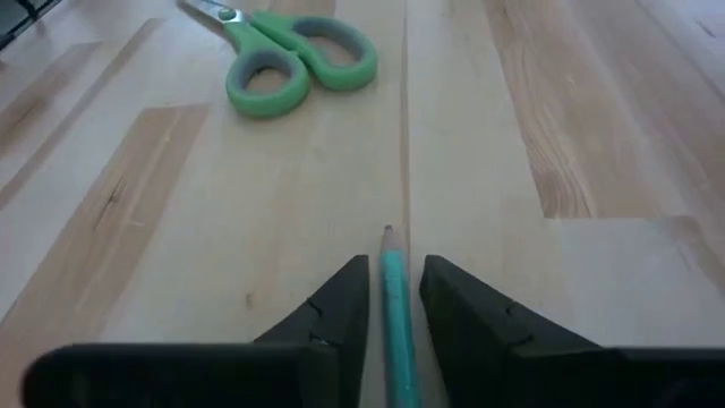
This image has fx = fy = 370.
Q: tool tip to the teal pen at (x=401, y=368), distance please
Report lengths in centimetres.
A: 3.0cm
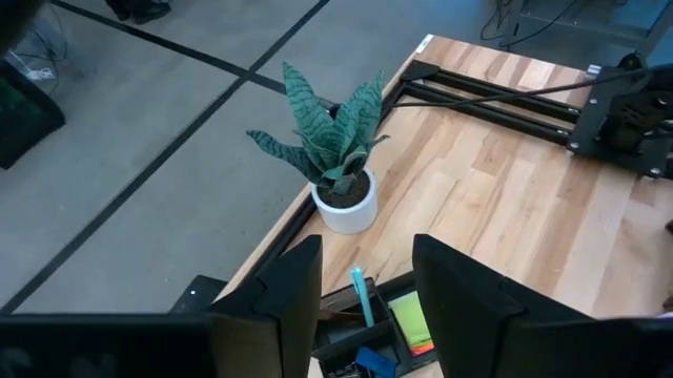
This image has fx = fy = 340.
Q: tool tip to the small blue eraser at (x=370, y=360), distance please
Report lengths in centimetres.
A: 37.1cm
